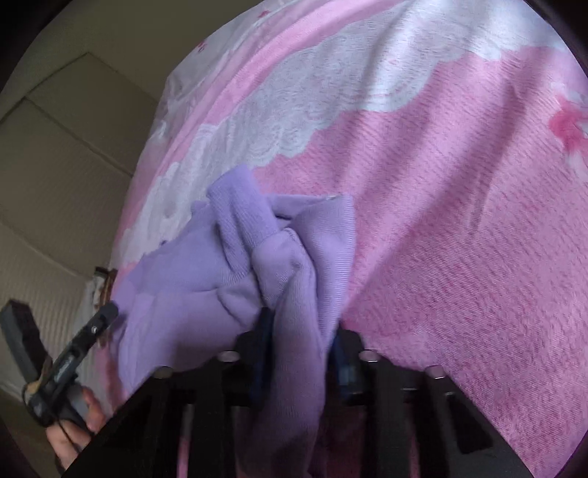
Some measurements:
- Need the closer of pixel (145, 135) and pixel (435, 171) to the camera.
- Pixel (435, 171) is nearer.
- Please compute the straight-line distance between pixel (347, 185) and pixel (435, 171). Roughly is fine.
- They're about 0.04 meters apart.
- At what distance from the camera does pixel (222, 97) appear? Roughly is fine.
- Close to 0.22 meters.
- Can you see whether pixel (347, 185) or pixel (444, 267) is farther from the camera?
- It would be pixel (347, 185).
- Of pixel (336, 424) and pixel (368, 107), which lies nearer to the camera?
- That would be pixel (336, 424).
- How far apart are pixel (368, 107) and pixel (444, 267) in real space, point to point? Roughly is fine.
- That's roughly 0.09 meters.
